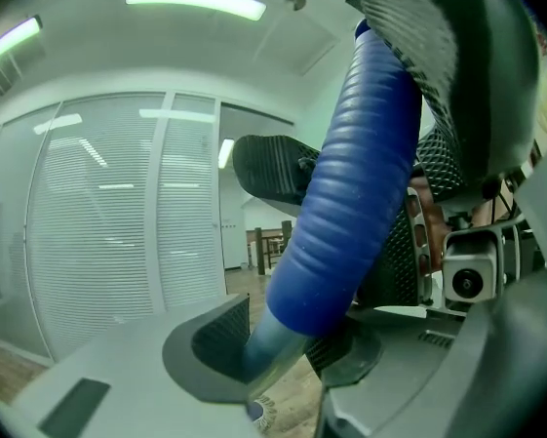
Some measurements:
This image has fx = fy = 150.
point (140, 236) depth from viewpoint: 0.772 m
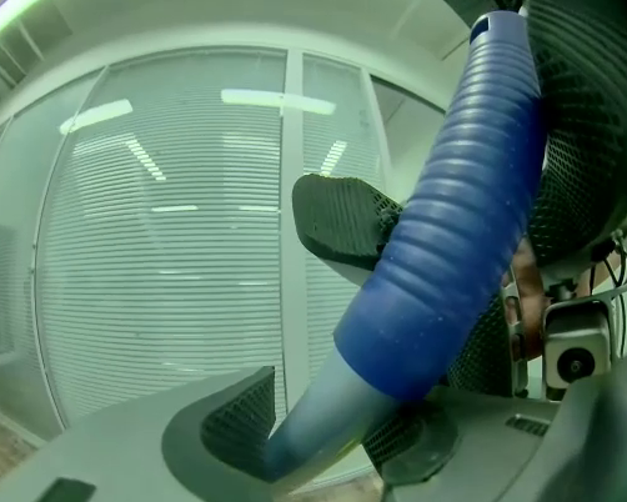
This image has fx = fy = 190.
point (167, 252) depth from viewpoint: 0.564 m
